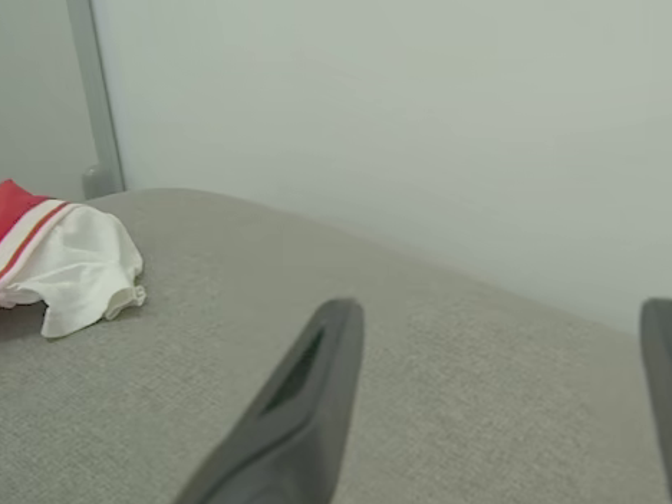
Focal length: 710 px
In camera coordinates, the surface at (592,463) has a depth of 0.324 m.
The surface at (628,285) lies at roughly 0.591 m from the camera.
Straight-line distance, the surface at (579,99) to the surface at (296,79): 0.342 m.
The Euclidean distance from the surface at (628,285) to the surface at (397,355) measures 0.283 m.
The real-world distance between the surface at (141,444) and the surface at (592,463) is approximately 0.219 m.
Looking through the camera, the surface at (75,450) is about 0.362 m away.
